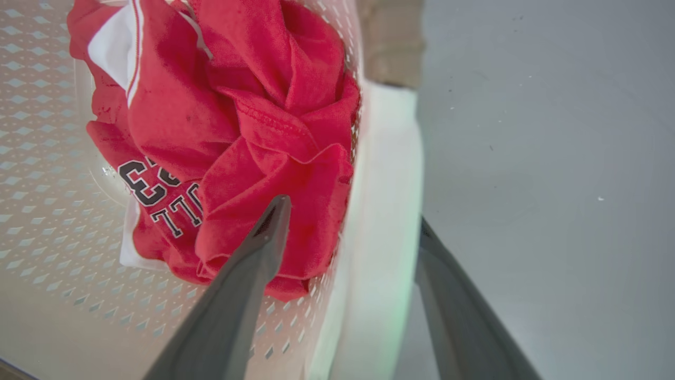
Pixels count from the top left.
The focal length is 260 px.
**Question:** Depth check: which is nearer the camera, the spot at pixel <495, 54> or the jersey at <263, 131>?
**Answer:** The jersey at <263, 131>, I think.

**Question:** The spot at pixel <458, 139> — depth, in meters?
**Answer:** It's 0.199 m away.

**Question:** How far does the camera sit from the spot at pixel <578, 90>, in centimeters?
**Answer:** The spot at pixel <578, 90> sits about 17.4 cm away.

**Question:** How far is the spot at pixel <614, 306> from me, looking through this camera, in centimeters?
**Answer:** It's roughly 21.5 cm from the lens.

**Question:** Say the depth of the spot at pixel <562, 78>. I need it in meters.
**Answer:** The depth is 0.174 m.

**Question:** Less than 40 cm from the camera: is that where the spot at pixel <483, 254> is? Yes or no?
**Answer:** Yes

